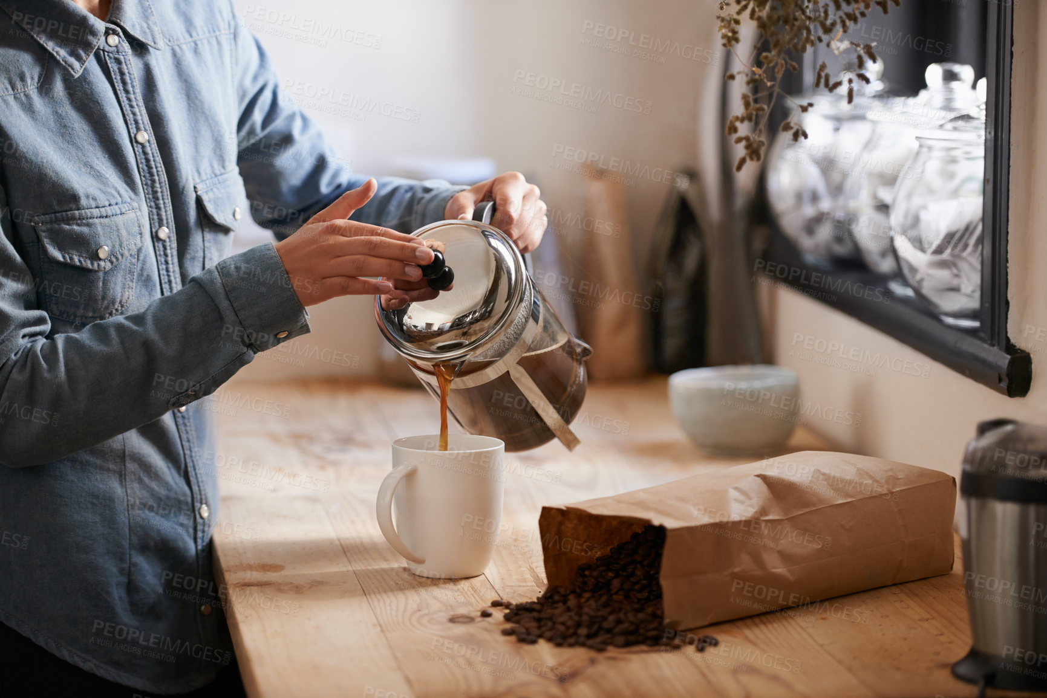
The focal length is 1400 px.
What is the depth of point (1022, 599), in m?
0.840
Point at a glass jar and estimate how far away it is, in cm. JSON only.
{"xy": [942, 219], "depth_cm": 117.7}
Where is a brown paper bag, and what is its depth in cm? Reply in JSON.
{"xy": [770, 533], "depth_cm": 94.1}
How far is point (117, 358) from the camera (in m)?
0.978
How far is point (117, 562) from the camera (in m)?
1.074
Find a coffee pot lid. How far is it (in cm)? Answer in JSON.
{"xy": [467, 294], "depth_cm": 99.1}
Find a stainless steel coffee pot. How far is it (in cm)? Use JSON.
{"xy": [490, 338], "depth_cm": 100.3}
